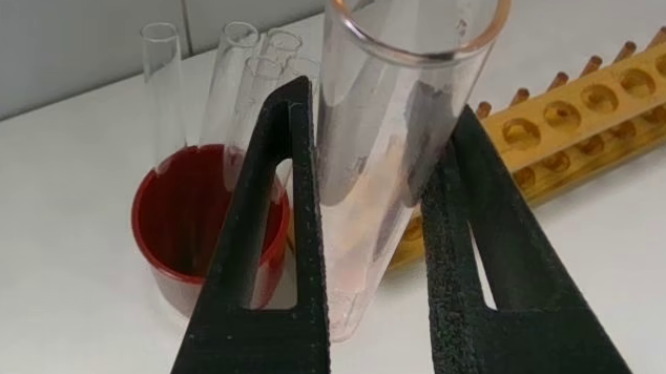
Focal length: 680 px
Out of point (11, 275) and point (229, 332), which one is the farther away? Answer: point (11, 275)
What's the depth of point (545, 182) in this frame? Give it in centimetres. Answer: 46.7
Estimate depth: point (103, 170). Give it in centimetres. Answer: 46.3
Which is nearest the camera out of point (576, 28) and point (85, 184)? Answer: point (85, 184)
What's the range from the camera to point (112, 48)? Give it in centimetres. Answer: 47.1
Any idea how far point (11, 275) is from point (545, 182)? Give it in centimetres. Answer: 35.5
